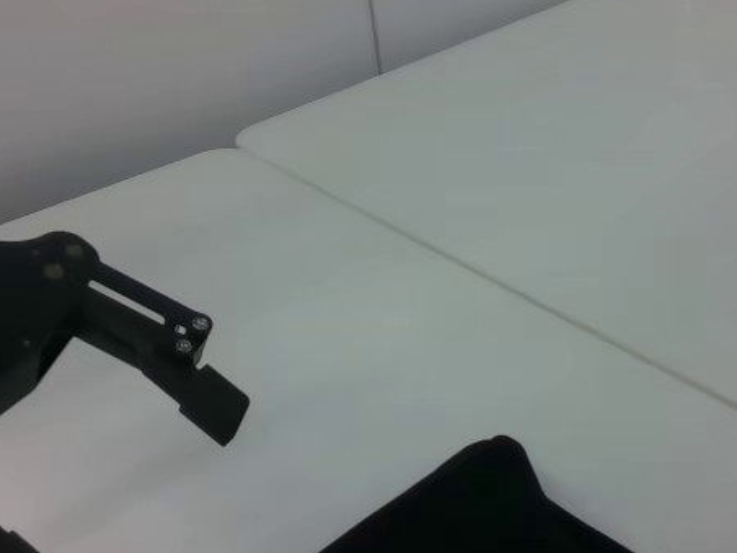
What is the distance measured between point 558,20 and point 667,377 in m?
0.577

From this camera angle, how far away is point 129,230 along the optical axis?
0.695 metres

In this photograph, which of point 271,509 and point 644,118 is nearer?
point 271,509

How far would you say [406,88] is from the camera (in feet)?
2.823

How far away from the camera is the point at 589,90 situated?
2.620 feet

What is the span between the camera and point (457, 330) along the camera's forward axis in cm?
52.9

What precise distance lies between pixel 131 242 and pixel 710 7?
585 mm

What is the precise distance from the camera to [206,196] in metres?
0.728

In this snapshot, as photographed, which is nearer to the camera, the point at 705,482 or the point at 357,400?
the point at 705,482

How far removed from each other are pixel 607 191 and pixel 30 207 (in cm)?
45.4

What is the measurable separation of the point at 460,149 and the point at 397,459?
0.343 metres

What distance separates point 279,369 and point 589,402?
164 millimetres

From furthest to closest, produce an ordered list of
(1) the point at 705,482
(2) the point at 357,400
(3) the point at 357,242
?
(3) the point at 357,242 → (2) the point at 357,400 → (1) the point at 705,482

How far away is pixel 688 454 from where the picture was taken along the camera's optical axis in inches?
16.59

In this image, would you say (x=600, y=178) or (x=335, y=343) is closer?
(x=335, y=343)

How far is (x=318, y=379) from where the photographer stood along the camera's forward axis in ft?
1.670

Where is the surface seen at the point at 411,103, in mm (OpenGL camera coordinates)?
(36, 144, -828)

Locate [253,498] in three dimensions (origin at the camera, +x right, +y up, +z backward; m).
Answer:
(-0.051, -0.099, -0.439)

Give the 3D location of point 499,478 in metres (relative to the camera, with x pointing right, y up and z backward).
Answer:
(0.056, -0.087, -0.420)

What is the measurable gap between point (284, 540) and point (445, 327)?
16.6 cm

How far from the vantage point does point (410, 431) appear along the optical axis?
0.463 metres

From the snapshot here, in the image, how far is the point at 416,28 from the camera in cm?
92.7

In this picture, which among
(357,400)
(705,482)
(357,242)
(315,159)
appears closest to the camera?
(705,482)
